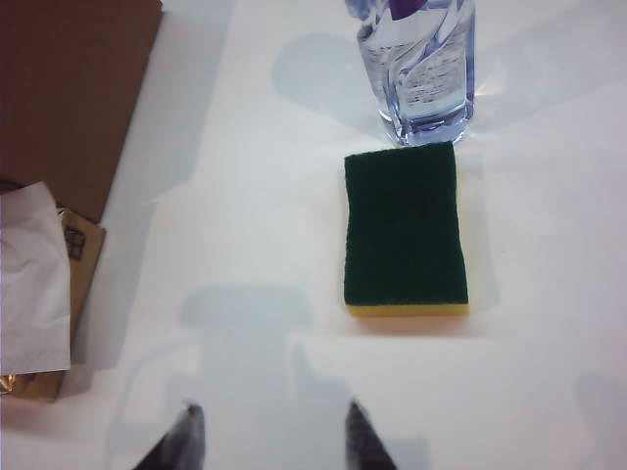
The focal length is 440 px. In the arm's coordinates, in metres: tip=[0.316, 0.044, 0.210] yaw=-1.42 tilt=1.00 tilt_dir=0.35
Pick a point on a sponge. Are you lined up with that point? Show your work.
Sponge: at (404, 228)
Spot straight below the gripper: (401, 425)
Error right in the image ≈ 0.012 m
Error up in the image ≈ 0.107 m
Image right, in the arm's axes = (cos(yaw), sin(yaw)) = (cos(-1.42), sin(-1.42)) = (0.150, -0.989)
Image up, in the arm's axes = (-sin(yaw), cos(yaw)) = (0.989, 0.150)
Move = error right * image right + error up * image up = 0.012 * (0.150, -0.989) + 0.107 * (0.989, 0.150) = (0.108, 0.004) m
Goal = tip + move = (0.316, 0.044) + (0.108, 0.004) = (0.424, 0.048) m
Length of the move = sqrt(0.108^2 + 0.004^2) = 0.108 m
Lined up (within 0.02 m)? 0.108 >= 0.02, so no
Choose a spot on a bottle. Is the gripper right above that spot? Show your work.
Bottle: at (420, 69)
Spot straight below the gripper: (401, 425)
Error right in the image ≈ 0.033 m
Error up in the image ≈ 0.176 m
Image right, in the arm's axes = (cos(yaw), sin(yaw)) = (cos(-1.42), sin(-1.42)) = (0.150, -0.989)
Image up, in the arm's axes = (-sin(yaw), cos(yaw)) = (0.989, 0.150)
Move = error right * image right + error up * image up = 0.033 * (0.150, -0.989) + 0.176 * (0.989, 0.150) = (0.179, -0.006) m
Goal = tip + move = (0.316, 0.044) + (0.179, -0.006) = (0.495, 0.038) m
Length of the move = sqrt(0.179^2 + (-0.006)^2) = 0.179 m
Lined up (within 0.02 m)? 0.179 >= 0.02, so no
